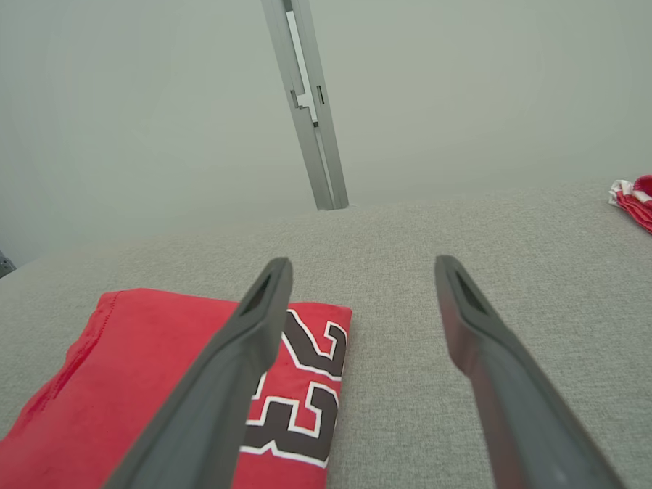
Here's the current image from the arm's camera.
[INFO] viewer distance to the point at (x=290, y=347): 233 mm
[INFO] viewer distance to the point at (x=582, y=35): 578 mm
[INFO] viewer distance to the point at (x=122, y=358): 253 mm
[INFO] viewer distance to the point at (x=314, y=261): 374 mm
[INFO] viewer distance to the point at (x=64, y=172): 904 mm
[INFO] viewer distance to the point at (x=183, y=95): 759 mm
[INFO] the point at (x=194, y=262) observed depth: 439 mm
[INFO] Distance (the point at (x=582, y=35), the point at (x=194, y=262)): 731 mm
